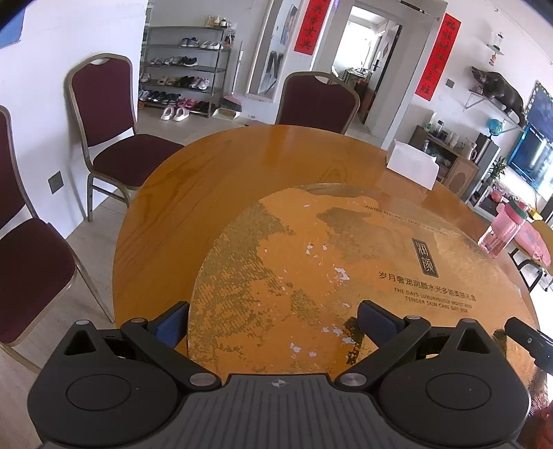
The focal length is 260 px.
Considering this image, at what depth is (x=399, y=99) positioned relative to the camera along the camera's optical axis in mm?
2385

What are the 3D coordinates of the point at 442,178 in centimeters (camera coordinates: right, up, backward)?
(170.6, 67.4, -227.0)

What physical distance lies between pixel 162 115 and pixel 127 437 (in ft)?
9.380

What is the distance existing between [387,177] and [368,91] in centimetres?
385.7

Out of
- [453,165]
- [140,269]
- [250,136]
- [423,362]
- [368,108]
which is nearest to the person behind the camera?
[423,362]

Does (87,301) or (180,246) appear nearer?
(180,246)

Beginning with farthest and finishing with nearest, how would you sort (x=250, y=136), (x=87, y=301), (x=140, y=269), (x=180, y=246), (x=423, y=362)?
1. (x=87, y=301)
2. (x=250, y=136)
3. (x=180, y=246)
4. (x=140, y=269)
5. (x=423, y=362)

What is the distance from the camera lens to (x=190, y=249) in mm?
296

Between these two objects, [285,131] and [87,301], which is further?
[87,301]

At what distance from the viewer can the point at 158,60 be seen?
2.153 m

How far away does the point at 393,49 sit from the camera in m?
2.593

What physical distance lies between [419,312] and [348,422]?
0.467 ft

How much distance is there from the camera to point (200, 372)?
0.203ft

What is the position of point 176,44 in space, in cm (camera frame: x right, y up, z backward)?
(-114.6, 217.0, -201.3)

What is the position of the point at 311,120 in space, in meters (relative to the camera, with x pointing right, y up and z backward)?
(0.151, 0.607, -1.178)

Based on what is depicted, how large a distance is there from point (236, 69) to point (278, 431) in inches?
116.78

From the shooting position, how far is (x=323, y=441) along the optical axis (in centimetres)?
3.9

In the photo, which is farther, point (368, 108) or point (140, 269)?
point (368, 108)

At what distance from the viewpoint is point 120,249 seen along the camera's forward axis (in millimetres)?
265

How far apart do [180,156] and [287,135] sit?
31.4 cm

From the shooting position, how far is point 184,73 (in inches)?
88.80

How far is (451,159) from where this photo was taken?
2.145 metres

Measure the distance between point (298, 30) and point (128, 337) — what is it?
2780mm
